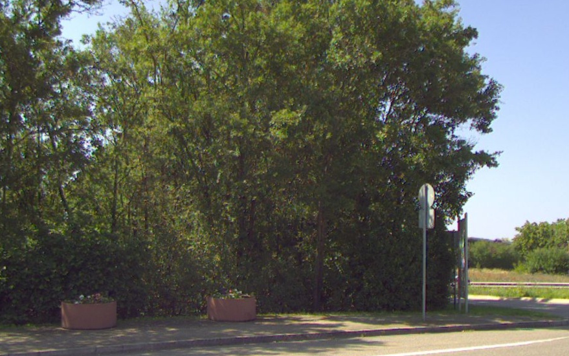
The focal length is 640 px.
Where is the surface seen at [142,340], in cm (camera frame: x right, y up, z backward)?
(-259, -285, -1123)

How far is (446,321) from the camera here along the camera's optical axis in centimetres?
1558

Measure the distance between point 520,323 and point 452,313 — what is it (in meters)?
1.60

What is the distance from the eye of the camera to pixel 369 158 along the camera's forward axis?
64.7 feet

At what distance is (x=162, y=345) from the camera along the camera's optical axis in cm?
1096

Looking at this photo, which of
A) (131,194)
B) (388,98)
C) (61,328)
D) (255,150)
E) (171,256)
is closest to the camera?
(61,328)

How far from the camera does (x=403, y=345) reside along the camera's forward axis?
11218 mm

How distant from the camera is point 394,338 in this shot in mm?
12213

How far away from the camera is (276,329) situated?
12902 millimetres

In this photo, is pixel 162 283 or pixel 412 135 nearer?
pixel 162 283

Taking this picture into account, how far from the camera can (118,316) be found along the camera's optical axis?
1415 cm

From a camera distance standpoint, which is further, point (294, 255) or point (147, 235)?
point (294, 255)

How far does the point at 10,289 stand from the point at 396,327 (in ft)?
28.5

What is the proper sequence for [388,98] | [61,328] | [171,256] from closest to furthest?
1. [61,328]
2. [171,256]
3. [388,98]

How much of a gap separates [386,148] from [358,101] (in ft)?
11.4

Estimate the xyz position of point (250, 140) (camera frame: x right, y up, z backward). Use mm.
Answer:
(-907, 920, -16752)

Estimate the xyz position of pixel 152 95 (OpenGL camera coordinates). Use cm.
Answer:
(-373, 224, -1783)

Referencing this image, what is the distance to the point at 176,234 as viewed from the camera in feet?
57.0

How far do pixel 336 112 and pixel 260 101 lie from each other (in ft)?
13.1

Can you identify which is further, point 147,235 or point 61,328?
point 147,235

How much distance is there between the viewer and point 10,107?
13.4m

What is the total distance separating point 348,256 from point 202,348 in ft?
31.9

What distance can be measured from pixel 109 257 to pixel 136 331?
3558 mm
